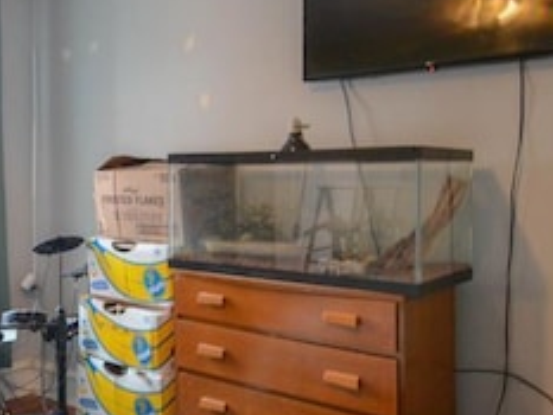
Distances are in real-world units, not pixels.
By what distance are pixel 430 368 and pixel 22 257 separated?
7.82ft

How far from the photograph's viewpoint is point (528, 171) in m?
2.56

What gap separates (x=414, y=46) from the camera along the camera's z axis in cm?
265

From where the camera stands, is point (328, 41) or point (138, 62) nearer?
point (328, 41)

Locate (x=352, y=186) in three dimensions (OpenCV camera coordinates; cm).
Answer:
(25, -7, 256)

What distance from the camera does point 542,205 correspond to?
2.54 m

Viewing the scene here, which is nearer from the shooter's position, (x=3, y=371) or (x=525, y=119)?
(x=525, y=119)

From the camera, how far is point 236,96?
3.18m

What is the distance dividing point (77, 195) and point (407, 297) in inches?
85.9

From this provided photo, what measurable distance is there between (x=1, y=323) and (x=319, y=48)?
176 cm

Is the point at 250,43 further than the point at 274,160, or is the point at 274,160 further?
the point at 250,43

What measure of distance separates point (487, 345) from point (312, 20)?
138 centimetres

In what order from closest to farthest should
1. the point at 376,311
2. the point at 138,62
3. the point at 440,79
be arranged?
the point at 376,311 → the point at 440,79 → the point at 138,62

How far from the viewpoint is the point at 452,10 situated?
2.58 m

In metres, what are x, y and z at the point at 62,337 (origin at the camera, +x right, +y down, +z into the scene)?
(-0.95, 0.58, 2.96)

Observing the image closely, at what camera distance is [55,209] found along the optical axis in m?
3.87

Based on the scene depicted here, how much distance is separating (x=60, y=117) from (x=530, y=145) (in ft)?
7.93

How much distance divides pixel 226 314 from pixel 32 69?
2129 mm

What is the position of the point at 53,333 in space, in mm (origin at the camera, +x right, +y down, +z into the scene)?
(-1003, 567, 2994)

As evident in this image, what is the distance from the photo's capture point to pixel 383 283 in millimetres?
2236

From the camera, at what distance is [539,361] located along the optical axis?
254 cm

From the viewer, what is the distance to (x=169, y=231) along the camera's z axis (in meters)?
2.78

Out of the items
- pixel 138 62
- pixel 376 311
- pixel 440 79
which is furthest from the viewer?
pixel 138 62
